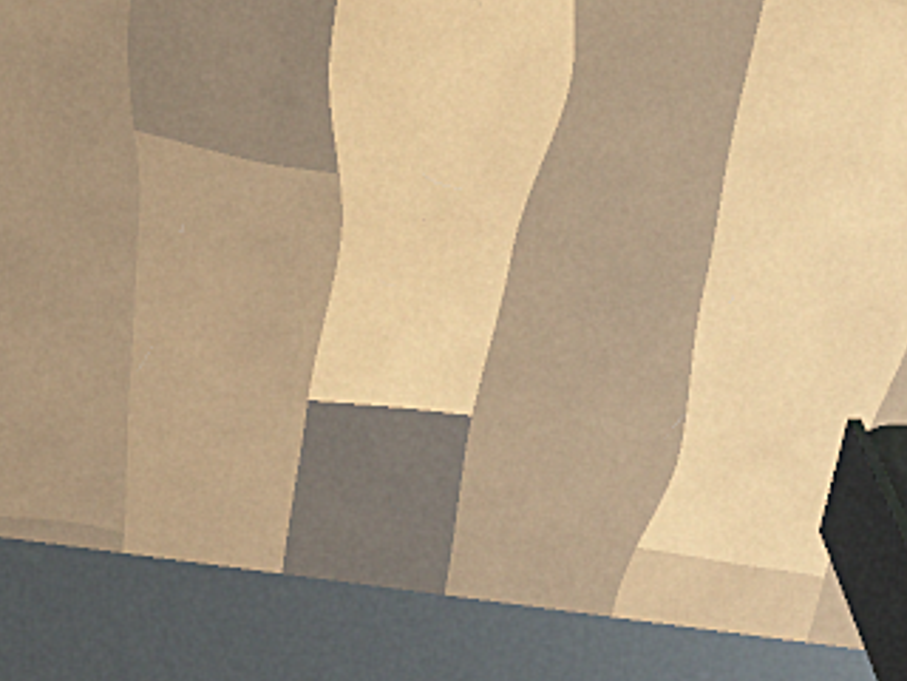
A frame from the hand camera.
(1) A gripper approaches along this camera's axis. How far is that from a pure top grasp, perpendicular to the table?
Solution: ~25 deg
